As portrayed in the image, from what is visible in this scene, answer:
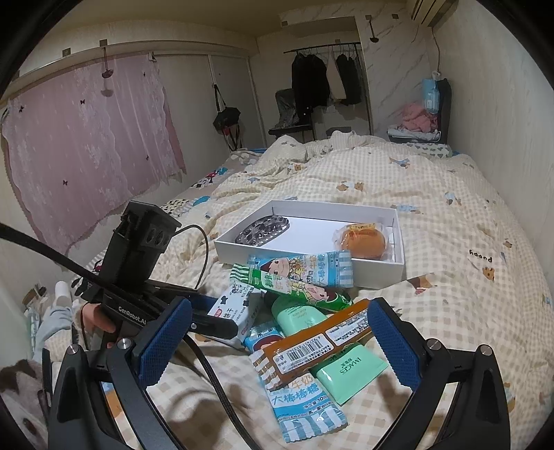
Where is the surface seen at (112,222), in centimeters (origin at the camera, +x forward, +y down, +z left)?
(119.1, -10.3, 119.2)

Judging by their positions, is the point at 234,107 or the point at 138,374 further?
the point at 234,107

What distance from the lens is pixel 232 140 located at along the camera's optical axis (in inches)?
87.87

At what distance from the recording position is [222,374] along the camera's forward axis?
150 millimetres

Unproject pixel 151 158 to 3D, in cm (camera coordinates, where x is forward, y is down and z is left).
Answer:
(141.9, -63.5, 102.4)

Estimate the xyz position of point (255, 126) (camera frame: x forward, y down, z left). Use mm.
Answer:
(2675, -1539, 327)

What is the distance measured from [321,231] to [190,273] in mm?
257

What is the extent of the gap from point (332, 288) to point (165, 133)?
1877 mm

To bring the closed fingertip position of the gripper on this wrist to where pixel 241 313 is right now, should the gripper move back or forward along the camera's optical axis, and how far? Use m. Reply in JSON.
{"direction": "forward", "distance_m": 0.080}

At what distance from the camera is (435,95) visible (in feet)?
3.156

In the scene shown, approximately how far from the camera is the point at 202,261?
15.63 inches

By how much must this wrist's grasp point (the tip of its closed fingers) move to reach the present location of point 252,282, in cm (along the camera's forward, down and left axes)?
(7.7, 0.8, 2.7)

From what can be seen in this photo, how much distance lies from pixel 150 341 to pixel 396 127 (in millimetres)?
1897

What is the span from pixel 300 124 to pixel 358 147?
194.0 centimetres

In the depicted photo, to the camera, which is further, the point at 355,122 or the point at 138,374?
the point at 355,122

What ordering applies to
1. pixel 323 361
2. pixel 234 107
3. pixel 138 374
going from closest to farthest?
pixel 138 374
pixel 323 361
pixel 234 107

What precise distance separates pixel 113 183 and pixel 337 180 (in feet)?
4.853

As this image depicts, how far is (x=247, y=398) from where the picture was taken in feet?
0.399

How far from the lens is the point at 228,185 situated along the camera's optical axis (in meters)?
0.867

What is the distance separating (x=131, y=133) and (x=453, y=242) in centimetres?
186.6

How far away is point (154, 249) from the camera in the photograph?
20.6cm

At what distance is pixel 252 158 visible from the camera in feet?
5.312

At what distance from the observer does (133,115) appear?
1163mm

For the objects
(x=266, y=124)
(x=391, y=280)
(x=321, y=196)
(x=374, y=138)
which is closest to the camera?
(x=391, y=280)

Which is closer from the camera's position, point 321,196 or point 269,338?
point 269,338

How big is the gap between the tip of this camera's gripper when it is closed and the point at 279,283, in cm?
8.6

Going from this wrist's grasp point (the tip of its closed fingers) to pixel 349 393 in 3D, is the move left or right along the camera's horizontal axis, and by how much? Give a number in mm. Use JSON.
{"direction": "right", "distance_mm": 52}
